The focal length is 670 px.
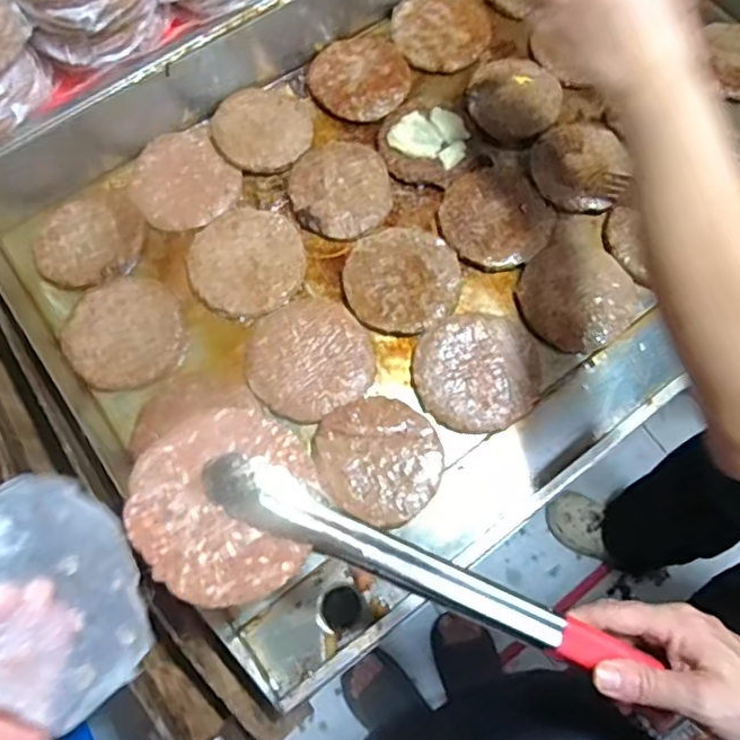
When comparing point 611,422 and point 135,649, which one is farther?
point 611,422

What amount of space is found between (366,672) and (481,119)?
100.6cm

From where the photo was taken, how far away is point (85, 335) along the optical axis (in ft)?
1.834

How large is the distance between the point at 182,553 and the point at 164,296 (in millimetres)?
258

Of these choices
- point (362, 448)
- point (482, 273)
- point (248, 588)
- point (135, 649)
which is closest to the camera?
point (135, 649)

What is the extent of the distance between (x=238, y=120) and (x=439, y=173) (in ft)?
0.625

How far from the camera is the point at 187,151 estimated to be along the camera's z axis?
60.5 centimetres

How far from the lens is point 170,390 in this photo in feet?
1.782

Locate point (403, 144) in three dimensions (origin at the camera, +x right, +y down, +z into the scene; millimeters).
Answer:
(30, -205, 599)

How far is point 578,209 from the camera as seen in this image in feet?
1.926

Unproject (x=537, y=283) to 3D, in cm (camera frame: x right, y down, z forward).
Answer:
(14.4, -7.5, 56.7)

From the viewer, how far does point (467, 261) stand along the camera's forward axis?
22.71 inches

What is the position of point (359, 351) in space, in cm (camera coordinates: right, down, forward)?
(-0.8, -1.6, 55.3)

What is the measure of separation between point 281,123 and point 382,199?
4.79 inches

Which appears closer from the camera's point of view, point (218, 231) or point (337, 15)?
point (218, 231)

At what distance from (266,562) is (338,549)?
0.041 meters

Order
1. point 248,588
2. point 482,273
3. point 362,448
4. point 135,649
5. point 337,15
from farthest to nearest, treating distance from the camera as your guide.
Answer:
point 337,15
point 482,273
point 362,448
point 248,588
point 135,649

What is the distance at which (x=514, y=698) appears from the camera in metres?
0.493

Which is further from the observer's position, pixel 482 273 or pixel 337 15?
pixel 337 15

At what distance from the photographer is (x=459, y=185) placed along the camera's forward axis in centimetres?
59.2

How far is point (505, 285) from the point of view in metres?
0.573

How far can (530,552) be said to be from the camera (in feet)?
4.379

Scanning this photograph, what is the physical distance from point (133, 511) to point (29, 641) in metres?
0.082
